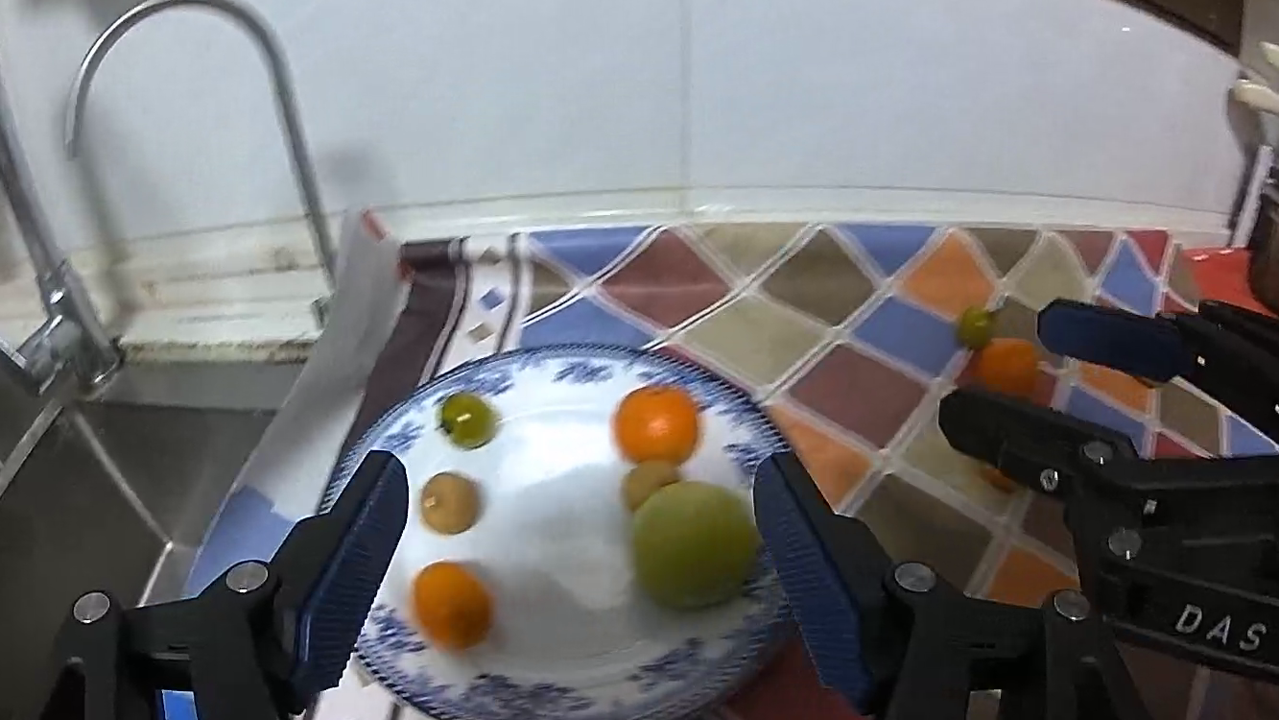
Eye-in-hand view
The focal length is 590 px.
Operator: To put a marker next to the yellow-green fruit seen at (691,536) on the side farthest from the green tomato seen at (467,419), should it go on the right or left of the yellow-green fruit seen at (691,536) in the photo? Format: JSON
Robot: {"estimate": "right"}
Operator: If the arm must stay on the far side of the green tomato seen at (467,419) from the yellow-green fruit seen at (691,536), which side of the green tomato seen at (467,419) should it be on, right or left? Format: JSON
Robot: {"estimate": "left"}
